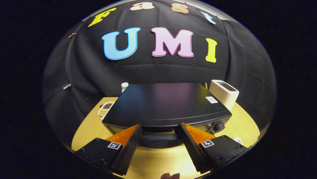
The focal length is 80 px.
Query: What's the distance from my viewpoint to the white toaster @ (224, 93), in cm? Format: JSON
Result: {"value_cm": 36.5}
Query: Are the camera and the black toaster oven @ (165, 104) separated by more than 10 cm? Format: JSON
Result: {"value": true}
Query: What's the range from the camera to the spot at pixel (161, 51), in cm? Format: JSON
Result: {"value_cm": 54.5}
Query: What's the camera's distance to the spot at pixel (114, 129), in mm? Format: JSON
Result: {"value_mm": 155}
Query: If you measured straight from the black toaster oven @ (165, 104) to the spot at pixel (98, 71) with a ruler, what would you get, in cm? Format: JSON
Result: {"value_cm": 64.7}
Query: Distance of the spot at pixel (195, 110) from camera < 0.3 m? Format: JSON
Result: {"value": true}
